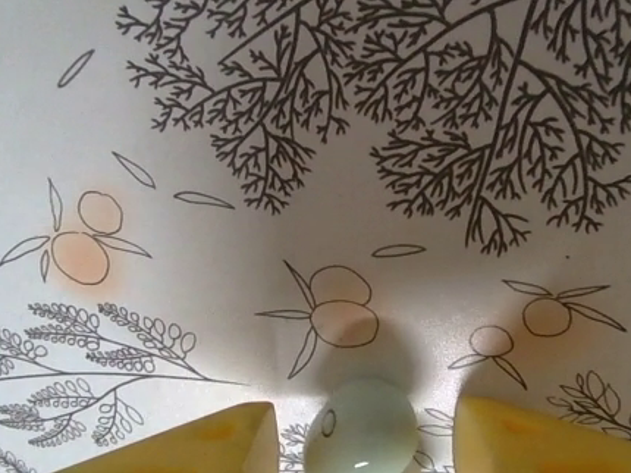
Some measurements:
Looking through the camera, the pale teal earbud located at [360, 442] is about 3.3 in away.
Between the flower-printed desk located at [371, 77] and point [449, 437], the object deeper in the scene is point [449, 437].
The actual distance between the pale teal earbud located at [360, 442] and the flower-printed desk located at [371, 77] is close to 2.0 in.
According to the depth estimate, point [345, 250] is 3.4 in from the camera.
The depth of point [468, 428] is 3.3 in.
